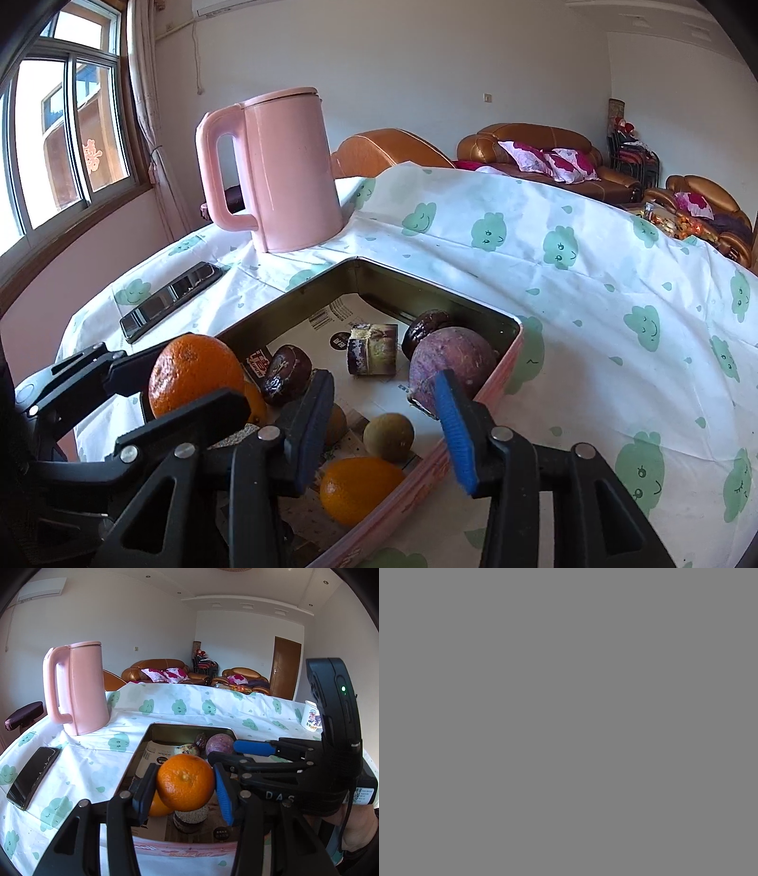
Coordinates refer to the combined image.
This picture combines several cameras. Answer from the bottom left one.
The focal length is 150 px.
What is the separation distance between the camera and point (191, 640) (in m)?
4.03

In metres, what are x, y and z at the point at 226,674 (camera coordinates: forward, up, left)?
(3.812, 1.581, -1.158)

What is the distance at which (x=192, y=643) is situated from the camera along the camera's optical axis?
4.16 meters

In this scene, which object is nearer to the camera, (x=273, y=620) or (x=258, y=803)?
(x=258, y=803)

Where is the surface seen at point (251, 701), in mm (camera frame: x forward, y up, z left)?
(454, 99, -224)

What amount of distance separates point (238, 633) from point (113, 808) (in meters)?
4.83

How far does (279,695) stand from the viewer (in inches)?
142.70

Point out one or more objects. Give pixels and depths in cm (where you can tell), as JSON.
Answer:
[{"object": "black phone", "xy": [33, 776]}, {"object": "pink kettle", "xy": [78, 689], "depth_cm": 24.3}, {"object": "pink-walled metal tin", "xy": [190, 728], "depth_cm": 25.7}, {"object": "white mug", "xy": [311, 716]}]

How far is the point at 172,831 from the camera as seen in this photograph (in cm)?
12.8

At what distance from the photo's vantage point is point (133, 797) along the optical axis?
0.07 meters

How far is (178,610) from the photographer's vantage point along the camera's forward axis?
3026 millimetres

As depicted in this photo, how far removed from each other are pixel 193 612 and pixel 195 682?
9.340 feet

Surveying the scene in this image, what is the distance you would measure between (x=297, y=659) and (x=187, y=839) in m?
4.84

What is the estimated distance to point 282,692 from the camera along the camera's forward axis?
11.657ft

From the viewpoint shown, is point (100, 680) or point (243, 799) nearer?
point (243, 799)

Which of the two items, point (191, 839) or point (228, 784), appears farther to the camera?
point (191, 839)

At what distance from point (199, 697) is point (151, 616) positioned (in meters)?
3.23

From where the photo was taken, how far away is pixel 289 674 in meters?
3.25
